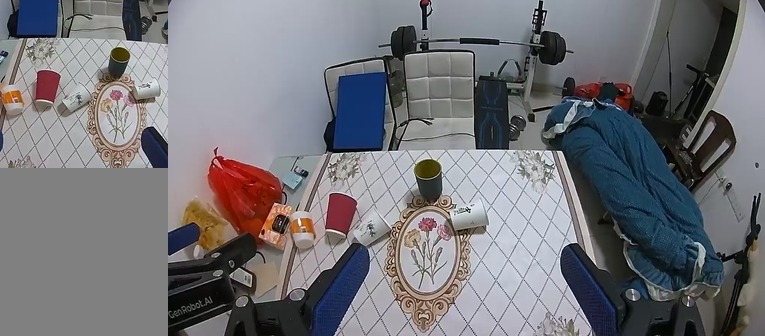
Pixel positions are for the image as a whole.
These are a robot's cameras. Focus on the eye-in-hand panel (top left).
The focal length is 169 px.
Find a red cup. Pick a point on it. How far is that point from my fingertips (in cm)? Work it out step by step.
Where the fingertips would meet: at (70, 122), depth ≈ 13.1 cm
Red cup: at (46, 89), depth ≈ 55.8 cm
Forward = object depth - fingertip depth = 55.8 - 13.1 = 42.7 cm
Right of the fingertips ≈ -8.1 cm
Down from the fingertips ≈ 0.0 cm
Distance = √(forward² + right² + down²) = √(42.7² + (-8.1)² + 0.0²) = 43.5 cm
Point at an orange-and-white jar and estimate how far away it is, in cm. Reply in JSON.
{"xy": [13, 101], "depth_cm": 53.9}
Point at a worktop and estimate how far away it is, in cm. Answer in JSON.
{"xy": [59, 166], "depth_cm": 48.0}
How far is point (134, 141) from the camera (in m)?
0.51
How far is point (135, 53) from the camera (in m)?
0.70
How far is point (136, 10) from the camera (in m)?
1.71
